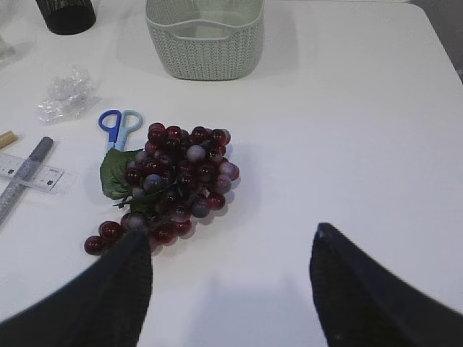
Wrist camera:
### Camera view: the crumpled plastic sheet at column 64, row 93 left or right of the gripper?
Left

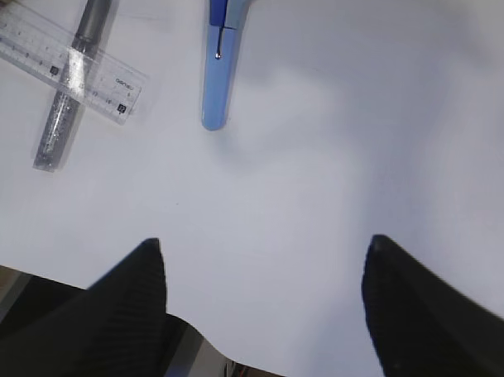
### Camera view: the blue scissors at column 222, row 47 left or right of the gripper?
Left

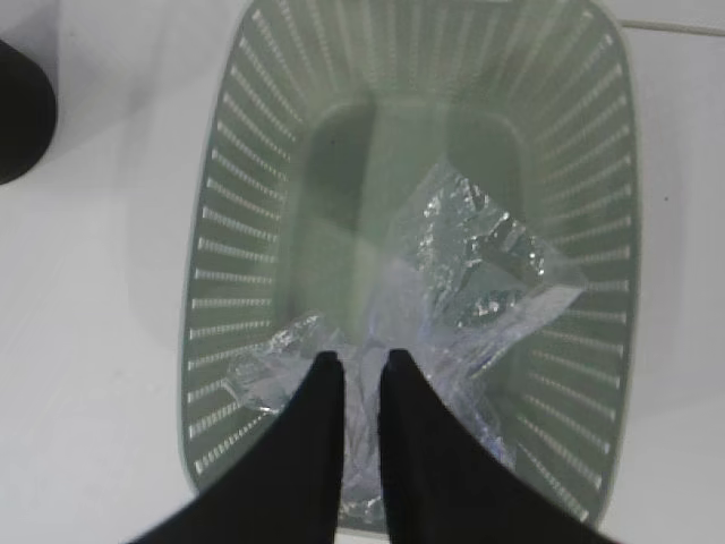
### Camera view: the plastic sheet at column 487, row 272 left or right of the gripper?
Right

